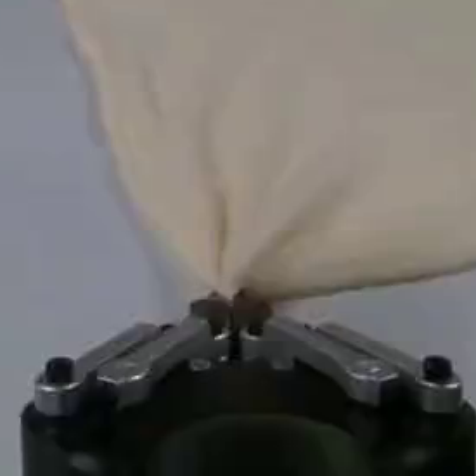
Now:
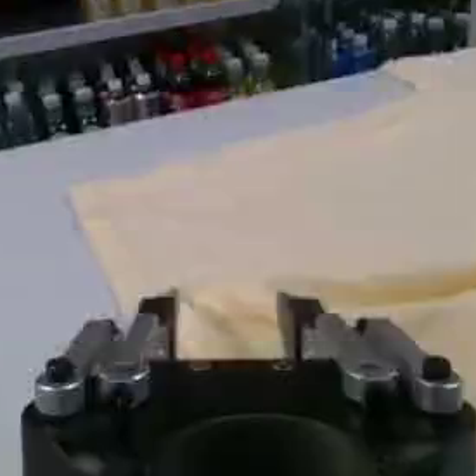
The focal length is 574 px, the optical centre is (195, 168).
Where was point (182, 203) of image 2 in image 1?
[116, 11]
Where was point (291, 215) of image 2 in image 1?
[201, 29]
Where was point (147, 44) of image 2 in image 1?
out of view
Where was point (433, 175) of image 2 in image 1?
[327, 20]
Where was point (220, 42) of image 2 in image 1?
out of view
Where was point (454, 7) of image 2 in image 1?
out of view
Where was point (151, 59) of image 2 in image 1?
out of view
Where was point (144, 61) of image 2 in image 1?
out of view
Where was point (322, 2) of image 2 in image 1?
out of view
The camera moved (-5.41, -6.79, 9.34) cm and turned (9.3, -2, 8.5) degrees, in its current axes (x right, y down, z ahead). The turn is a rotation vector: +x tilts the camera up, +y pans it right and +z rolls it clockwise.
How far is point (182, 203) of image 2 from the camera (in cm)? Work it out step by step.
In image 1: (116, 11)
Lens distortion: small
With the camera's turn undone = (116, 11) rotated by (-9.3, 2, -8.5) degrees = (123, 119)
Parallax in y = 119 - 203 = -84 px
Pixels from centre = 119 - 168 = -49 px
Depth = (focal length * move down - pixels from centre * move ahead) / parallax = (574 * (-6.79) - (-49) * 9.34) / (-84) = (-3897.46 - (-457.66)) / (-84) = -3439.8 / (-84) = 41.0 cm
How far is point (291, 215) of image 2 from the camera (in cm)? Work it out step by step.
In image 1: (201, 29)
Lens distortion: small
With the camera's turn undone = (201, 29) rotated by (-9.3, 2, -8.5) degrees = (207, 124)
Parallax in y = 124 - 215 = -91 px
Pixels from centre = 124 - 168 = -44 px
Depth = (focal length * move down - pixels from centre * move ahead) / parallax = (574 * (-6.79) - (-44) * 9.34) / (-91) = (-3897.46 - (-410.96)) / (-91) = -3486.5 / (-91) = 38.3 cm
